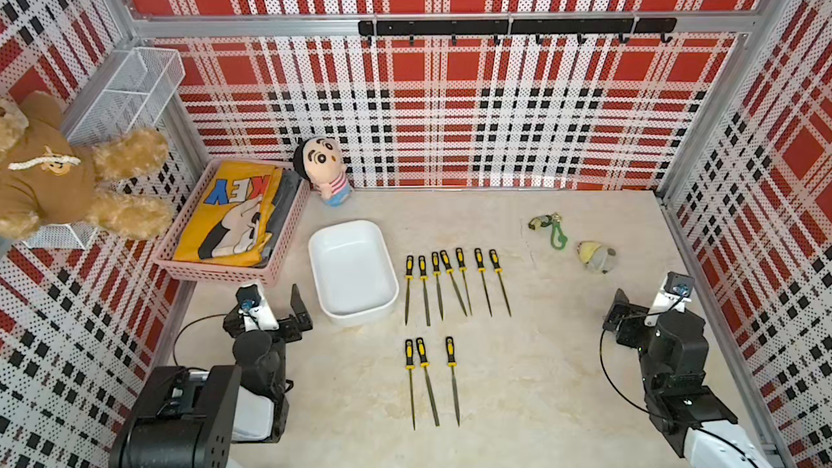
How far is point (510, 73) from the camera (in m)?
1.03
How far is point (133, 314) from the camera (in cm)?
93.7
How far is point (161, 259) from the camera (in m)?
1.03
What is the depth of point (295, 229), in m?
1.15
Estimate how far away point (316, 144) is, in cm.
112.2
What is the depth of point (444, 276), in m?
1.07
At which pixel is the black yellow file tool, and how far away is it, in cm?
(410, 265), 108.1 cm
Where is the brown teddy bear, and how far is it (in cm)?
(27, 173), 55.9 cm
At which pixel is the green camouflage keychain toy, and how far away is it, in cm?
(549, 220), 115.7 cm
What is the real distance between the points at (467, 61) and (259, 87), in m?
0.46
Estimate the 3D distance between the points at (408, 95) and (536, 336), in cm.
59.3
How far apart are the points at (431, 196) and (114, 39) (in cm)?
75.1
